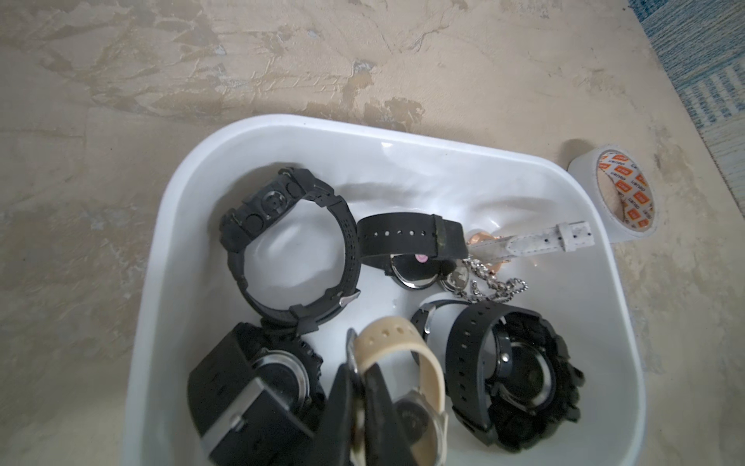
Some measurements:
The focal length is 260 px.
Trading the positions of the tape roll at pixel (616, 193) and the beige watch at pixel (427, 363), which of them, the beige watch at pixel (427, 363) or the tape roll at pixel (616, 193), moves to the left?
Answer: The tape roll.
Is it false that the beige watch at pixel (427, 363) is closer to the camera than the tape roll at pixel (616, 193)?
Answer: No.
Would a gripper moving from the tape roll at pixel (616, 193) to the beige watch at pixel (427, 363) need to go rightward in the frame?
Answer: No.
